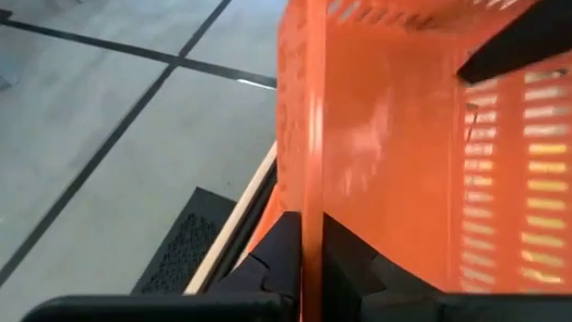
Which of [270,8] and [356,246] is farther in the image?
[270,8]

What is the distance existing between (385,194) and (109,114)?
2.159 m

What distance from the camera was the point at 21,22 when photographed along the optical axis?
2.928 m

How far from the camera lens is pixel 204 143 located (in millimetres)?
1756

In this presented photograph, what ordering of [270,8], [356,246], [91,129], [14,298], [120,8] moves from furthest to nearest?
[120,8] → [270,8] → [91,129] → [14,298] → [356,246]

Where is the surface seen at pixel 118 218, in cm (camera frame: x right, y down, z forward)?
(-79.2, 27.2, 161.1)

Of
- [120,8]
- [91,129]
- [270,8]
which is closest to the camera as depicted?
[91,129]

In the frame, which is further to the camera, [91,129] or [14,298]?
[91,129]

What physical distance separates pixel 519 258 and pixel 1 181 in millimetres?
2454

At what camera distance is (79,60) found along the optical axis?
2415 mm

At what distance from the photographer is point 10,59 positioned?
8.592 ft

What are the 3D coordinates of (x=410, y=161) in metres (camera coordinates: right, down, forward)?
(0.071, 0.000, 0.206)

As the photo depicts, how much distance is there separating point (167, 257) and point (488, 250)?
747mm

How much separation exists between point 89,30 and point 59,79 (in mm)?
515

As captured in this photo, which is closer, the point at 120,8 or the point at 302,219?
the point at 302,219

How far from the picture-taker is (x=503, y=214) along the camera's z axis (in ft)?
0.636

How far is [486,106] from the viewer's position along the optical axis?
0.661 ft

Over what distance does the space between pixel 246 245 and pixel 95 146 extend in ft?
5.823

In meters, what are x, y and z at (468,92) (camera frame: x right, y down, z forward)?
(0.106, -0.040, 0.209)

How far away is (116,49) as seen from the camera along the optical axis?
2394 millimetres

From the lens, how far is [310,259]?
0.285 feet

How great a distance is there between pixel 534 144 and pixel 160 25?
2655mm

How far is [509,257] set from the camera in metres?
0.189
